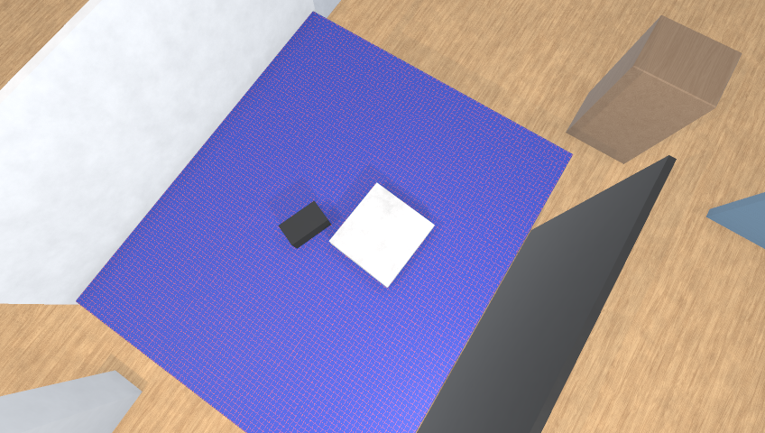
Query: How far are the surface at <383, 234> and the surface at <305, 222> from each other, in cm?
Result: ~21.7 cm.
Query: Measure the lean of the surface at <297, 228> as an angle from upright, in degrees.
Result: ~90 deg.
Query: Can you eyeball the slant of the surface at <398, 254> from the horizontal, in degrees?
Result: ~0 deg.
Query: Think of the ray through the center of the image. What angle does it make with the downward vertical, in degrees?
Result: ~14 deg.
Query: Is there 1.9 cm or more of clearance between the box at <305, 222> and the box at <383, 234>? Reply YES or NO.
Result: YES.
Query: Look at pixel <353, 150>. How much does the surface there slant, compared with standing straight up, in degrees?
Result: ~90 deg.
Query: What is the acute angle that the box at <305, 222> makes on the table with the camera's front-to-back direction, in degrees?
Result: ~56 deg.
